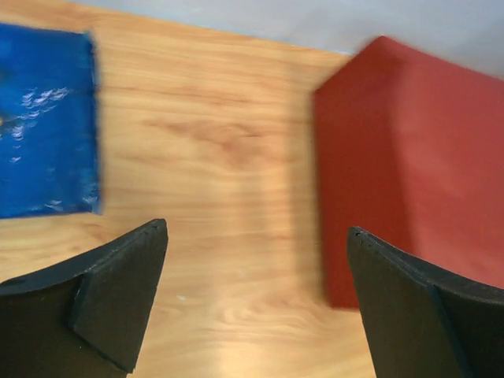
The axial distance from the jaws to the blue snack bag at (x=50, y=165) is 9.4cm.
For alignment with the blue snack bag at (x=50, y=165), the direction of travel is left.
